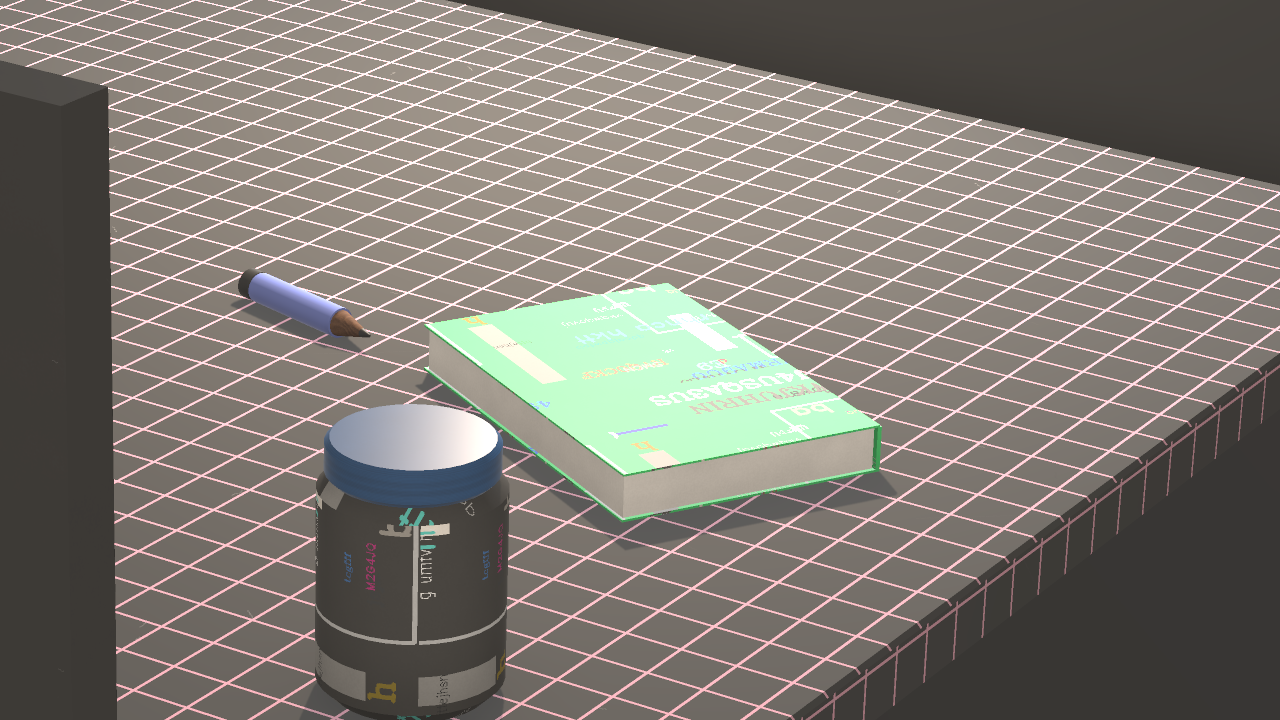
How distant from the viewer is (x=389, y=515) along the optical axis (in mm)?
1595

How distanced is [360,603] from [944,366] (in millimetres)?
446

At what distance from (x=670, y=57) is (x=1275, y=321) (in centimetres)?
46.2

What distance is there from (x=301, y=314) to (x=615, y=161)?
280mm

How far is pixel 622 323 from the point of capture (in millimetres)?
1953

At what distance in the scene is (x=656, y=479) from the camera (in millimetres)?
1808

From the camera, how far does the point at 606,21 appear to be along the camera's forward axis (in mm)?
2406

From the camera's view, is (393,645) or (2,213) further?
(393,645)

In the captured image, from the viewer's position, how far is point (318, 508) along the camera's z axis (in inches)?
63.69

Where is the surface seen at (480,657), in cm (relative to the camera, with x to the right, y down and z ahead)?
(-5.9, 11.1, 162.7)

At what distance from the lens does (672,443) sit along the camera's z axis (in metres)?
1.83

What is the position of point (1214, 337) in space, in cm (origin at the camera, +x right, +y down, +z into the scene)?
(26.6, -1.0, 201.9)

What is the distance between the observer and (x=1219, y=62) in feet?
7.26

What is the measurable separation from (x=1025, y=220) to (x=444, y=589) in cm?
62.9

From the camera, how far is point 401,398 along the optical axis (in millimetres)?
1920

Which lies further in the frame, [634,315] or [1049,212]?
[1049,212]
